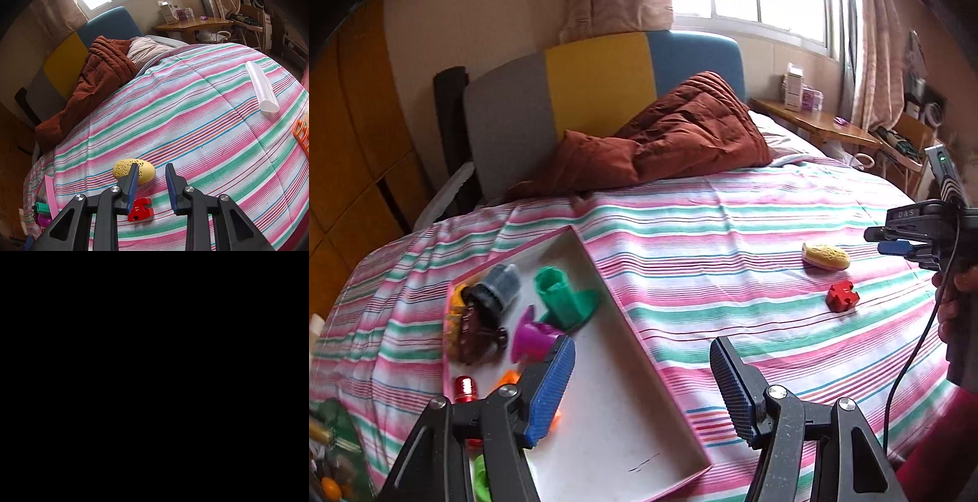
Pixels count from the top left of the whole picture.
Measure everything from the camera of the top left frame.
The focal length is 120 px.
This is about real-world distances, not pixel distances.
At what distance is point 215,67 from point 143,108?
0.731 ft

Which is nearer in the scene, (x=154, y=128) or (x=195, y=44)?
(x=154, y=128)

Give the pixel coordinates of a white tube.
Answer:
[261,88]

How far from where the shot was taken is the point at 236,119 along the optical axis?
0.168 meters

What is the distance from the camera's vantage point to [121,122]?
0.865ft

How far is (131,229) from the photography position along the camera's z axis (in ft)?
0.468

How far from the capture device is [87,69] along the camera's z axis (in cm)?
34.8

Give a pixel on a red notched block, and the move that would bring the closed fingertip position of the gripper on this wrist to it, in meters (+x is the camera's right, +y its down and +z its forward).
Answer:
[141, 211], offset (-0.016, 0.072, 0.014)

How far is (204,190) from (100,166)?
0.201m

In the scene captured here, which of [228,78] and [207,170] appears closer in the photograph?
[207,170]

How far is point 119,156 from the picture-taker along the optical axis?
222mm

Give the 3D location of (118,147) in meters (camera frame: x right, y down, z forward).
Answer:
(-0.068, 0.027, 0.233)

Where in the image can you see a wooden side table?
(193, 24)

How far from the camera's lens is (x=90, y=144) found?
26.8cm

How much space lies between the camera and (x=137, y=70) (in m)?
0.364

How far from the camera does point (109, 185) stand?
0.198 m

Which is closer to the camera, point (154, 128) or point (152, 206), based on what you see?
point (152, 206)

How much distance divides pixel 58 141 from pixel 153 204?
15.33 inches

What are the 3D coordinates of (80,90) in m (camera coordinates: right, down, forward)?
(-0.235, -0.146, 0.320)

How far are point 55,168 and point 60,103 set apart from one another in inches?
28.18
